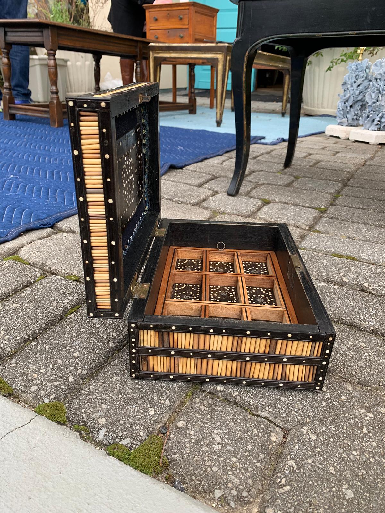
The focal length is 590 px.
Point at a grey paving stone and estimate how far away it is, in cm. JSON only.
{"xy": [299, 401], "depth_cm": 64.1}
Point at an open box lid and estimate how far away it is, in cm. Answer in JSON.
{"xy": [118, 189], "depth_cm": 61.6}
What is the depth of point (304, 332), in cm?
62.4
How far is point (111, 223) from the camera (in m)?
0.61
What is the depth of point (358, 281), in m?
0.88
